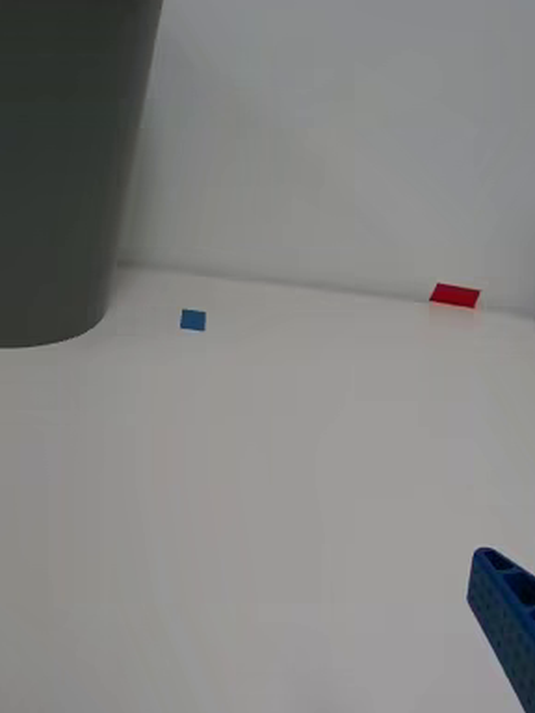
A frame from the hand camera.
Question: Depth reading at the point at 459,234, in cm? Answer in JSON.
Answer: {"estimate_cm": 64.6}

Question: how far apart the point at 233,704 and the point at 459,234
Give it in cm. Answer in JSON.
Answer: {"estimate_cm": 48.6}

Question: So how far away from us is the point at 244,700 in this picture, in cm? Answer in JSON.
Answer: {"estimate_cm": 25.7}

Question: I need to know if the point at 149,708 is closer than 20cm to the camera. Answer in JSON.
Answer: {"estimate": false}

